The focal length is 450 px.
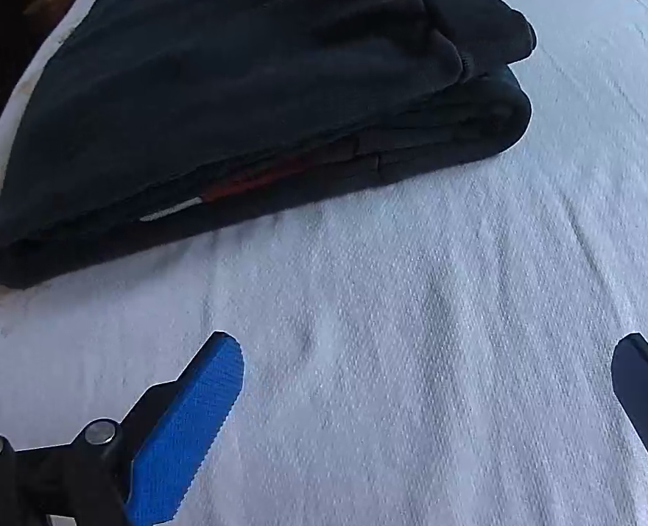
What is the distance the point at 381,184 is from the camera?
0.20 metres

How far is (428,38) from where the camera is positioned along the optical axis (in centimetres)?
16.2

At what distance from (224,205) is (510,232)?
12.8 cm

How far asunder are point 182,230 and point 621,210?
199mm

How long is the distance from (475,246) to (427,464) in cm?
8.7

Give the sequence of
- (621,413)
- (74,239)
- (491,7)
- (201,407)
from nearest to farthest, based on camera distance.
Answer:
(201,407)
(621,413)
(491,7)
(74,239)

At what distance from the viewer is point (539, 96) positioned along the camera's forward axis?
0.692 ft

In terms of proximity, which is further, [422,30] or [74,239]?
[74,239]

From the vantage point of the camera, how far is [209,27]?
0.743ft

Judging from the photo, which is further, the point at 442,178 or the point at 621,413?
the point at 442,178

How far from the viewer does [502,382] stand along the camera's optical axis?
14.6cm

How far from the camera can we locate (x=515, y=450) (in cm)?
13.4

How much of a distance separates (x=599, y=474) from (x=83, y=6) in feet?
2.06

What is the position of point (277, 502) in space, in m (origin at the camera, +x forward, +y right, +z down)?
(0.142, -0.020, 0.083)

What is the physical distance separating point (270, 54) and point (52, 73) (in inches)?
6.40

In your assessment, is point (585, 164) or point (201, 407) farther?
point (585, 164)

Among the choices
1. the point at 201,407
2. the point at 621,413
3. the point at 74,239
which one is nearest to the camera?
the point at 201,407

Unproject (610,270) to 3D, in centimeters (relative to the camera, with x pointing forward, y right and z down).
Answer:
(15.5, 11.2, 0.5)

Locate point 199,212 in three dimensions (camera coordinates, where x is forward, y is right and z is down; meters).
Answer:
(0.209, -0.059, -0.022)

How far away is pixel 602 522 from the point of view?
4.46 inches

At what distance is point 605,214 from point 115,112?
0.767 feet

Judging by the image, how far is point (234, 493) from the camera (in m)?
0.15

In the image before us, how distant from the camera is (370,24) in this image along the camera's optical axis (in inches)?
7.24
